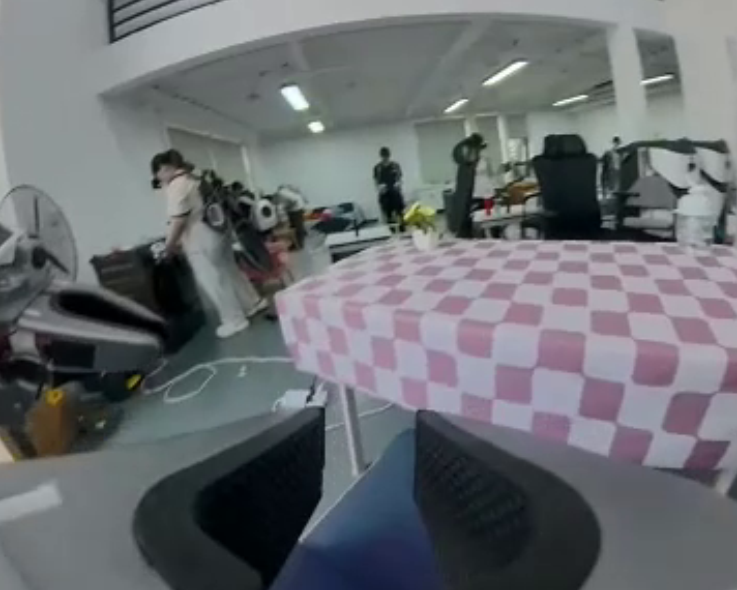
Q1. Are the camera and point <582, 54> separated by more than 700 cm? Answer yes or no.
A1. no

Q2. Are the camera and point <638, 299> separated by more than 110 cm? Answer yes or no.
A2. no

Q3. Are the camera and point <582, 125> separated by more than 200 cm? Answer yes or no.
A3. yes

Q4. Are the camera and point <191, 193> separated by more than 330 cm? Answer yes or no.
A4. no

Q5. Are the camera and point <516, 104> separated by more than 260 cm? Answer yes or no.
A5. yes

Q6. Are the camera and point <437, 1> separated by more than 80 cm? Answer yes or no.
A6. yes

